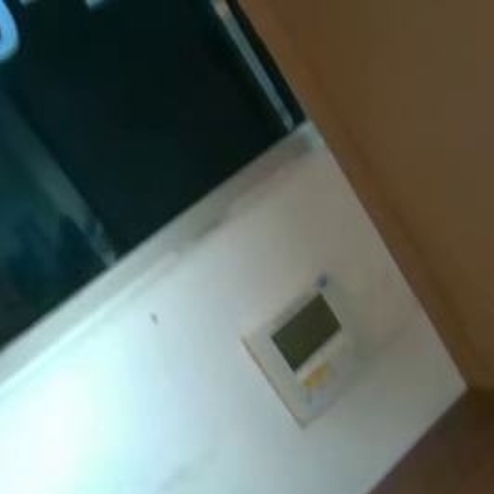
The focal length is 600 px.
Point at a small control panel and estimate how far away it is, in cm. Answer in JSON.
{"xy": [307, 353], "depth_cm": 67.1}
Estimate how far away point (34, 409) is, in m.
0.556
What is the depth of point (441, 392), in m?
0.770
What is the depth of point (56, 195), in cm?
69.2
